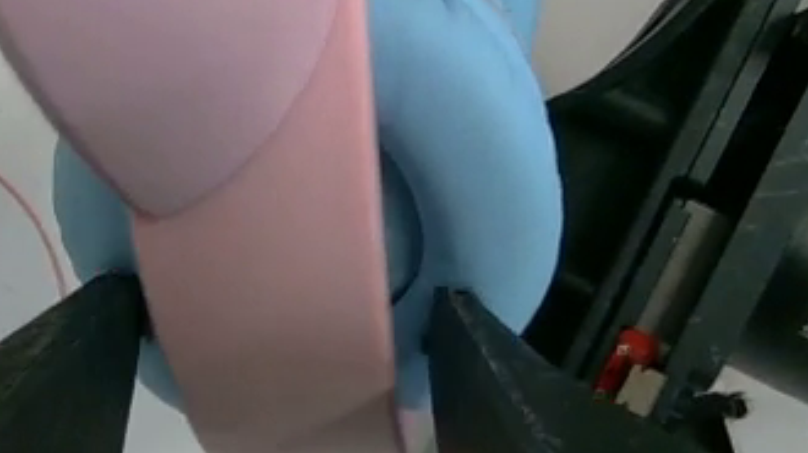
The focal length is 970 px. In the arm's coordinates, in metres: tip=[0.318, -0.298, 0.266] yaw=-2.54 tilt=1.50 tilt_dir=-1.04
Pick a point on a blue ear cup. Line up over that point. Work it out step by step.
Blue ear cup: at (471, 182)
Spot straight below the gripper: (276, 304)
Offset right in the picture ≈ 0.003 m
Offset up in the picture ≈ 0.006 m
Picture right, in the arm's axes = (cos(yaw), sin(yaw)) = (cos(-2.54), sin(-2.54)) = (-0.824, -0.566)
Picture up, in the arm's axes = (-sin(yaw), cos(yaw)) = (0.566, -0.824)
Move = offset right × picture right + offset up × picture up = 0.003 × (-0.824, -0.566) + 0.006 × (0.566, -0.824) = (0.001, -0.007) m
New position = tip + move = (0.318, -0.298) + (0.001, -0.007) = (0.319, -0.305) m
Length of the move = √(0.001² + (-0.007)²) = 0.007 m
Lined up to begin with (within 0.02 m)? 0.007 < 0.02, so yes
